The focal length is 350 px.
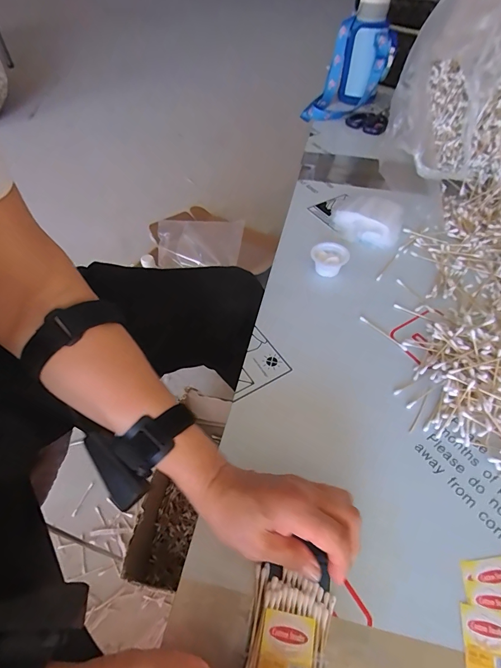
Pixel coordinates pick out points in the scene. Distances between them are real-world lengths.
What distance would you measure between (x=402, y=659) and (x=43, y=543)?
309mm

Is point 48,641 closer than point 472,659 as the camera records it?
Yes

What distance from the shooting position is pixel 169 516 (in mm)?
660

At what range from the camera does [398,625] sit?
0.266m

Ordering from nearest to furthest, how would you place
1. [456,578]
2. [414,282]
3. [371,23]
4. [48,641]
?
[48,641]
[456,578]
[414,282]
[371,23]

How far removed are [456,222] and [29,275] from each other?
0.607 m

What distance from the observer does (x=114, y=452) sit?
29.2cm

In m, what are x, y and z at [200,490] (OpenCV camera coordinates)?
(-0.039, 0.124, 0.269)

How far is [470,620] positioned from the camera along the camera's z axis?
26.5 centimetres

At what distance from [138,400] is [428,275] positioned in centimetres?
44.4

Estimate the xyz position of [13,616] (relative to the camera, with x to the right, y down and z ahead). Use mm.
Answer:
(-158, 189, 225)

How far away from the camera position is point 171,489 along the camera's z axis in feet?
2.315

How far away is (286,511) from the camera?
245 mm

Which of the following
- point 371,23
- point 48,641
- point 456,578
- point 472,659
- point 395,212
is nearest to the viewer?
point 48,641

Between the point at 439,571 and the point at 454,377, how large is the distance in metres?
0.191

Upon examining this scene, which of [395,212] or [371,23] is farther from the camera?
[371,23]

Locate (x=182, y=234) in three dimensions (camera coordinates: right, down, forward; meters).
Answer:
(-0.217, -0.309, 1.153)

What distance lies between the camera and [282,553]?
0.825 feet

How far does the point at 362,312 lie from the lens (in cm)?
47.4

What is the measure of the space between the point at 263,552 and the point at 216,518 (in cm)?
4.3

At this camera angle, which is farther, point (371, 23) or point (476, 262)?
point (371, 23)

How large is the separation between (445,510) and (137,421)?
0.969 ft

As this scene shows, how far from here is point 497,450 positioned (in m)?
0.349
